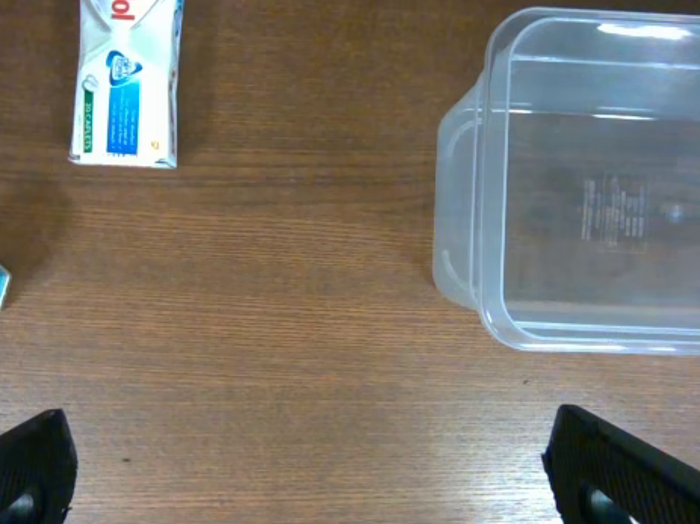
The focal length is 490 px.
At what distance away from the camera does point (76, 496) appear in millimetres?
263

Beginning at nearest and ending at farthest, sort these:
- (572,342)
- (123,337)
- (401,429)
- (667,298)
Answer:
(572,342) < (123,337) < (401,429) < (667,298)

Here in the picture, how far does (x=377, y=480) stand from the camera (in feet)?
0.944

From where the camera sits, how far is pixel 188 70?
0.888 ft

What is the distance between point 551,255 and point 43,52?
31.4cm

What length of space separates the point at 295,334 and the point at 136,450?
110 mm

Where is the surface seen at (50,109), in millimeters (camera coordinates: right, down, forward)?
(-166, -85, 260)

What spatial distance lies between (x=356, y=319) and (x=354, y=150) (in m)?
0.098

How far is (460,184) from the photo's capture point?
277 mm

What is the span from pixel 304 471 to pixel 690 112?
1.020 ft

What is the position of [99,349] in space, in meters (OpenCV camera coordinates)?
(-0.140, 0.049, 0.264)

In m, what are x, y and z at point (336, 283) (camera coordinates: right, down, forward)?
(-0.008, 0.012, 0.283)

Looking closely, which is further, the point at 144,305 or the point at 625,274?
the point at 625,274

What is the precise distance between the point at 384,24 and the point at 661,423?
29.5cm

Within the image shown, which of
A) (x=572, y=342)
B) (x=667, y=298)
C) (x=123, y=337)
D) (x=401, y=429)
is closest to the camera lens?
(x=572, y=342)

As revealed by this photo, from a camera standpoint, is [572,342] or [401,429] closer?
[572,342]

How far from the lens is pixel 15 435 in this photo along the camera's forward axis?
7.7 centimetres

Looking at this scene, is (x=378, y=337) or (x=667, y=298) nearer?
(x=378, y=337)

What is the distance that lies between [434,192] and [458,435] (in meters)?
0.144

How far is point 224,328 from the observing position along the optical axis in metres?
0.274

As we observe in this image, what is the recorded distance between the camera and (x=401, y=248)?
28.9cm

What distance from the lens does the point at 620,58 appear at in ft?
0.732

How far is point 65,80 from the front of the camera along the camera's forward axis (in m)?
0.261
